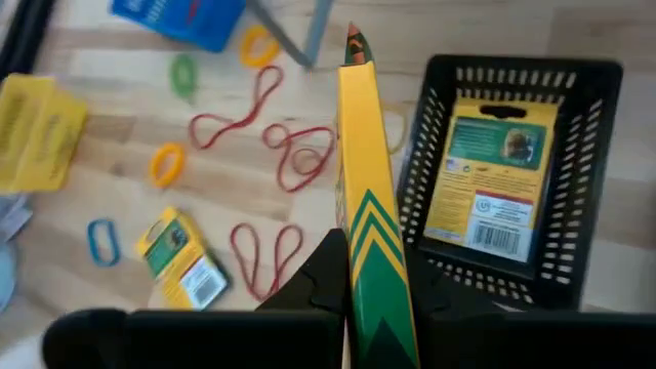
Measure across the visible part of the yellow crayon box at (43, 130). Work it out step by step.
Actual span ≈ 14.8 cm
Edge pixels: (43, 77), (43, 190)
Span in the image = 190 − 77 = 113 px
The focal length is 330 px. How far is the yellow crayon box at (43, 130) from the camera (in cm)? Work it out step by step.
Distance from the camera = focal length × actual span ÷ span in the image = 330 × 14.8 ÷ 113 = 43.2 cm
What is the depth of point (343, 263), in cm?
7.9
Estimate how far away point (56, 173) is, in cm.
45.2
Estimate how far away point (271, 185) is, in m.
0.333
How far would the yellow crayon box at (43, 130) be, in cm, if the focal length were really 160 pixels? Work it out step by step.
Distance from the camera = focal length × actual span ÷ span in the image = 160 × 14.8 ÷ 113 = 21.0 cm
